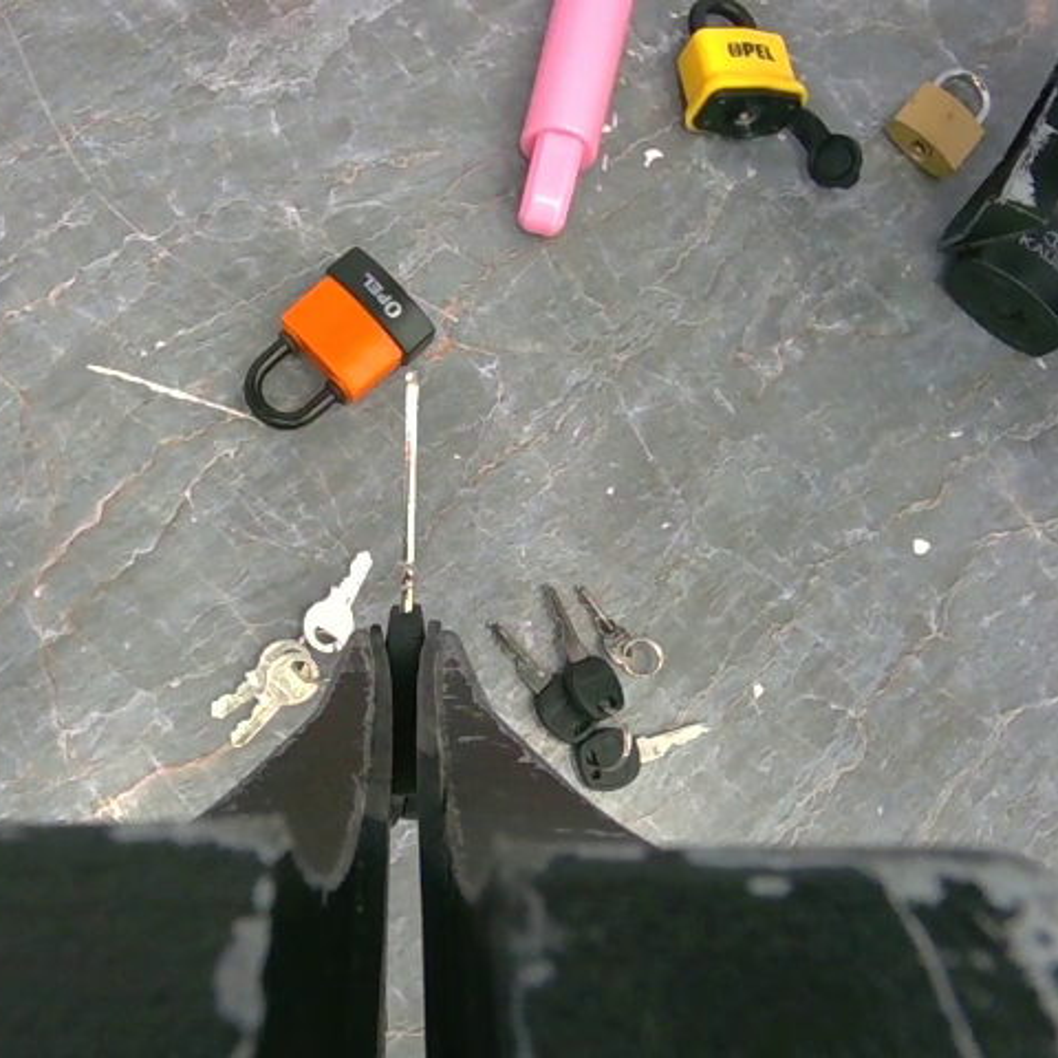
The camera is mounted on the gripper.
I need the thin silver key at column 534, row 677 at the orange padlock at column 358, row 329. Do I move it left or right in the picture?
Left.
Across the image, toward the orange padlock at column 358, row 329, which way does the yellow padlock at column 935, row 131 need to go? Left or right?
Left.
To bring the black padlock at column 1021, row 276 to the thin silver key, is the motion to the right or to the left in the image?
Left.
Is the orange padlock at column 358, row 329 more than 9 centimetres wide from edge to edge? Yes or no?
No.
